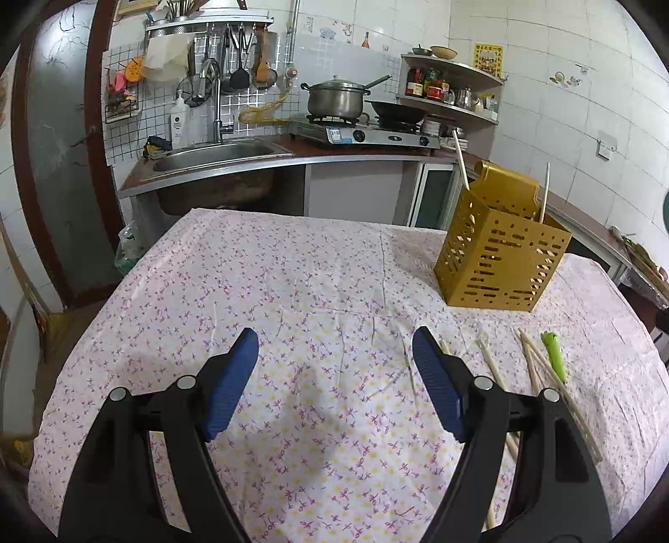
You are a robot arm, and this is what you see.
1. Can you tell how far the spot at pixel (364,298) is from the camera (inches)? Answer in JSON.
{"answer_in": 11.1}
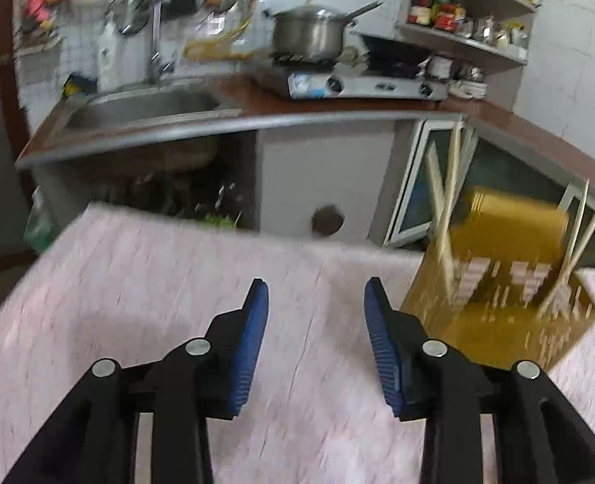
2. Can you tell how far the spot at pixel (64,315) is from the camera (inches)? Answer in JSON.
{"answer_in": 10.1}
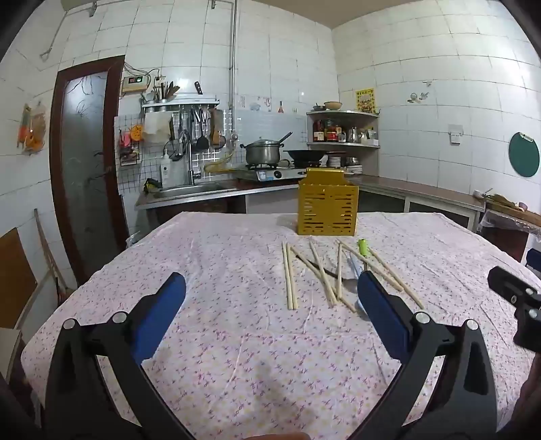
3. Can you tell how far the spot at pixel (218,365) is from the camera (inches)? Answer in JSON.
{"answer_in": 6.7}
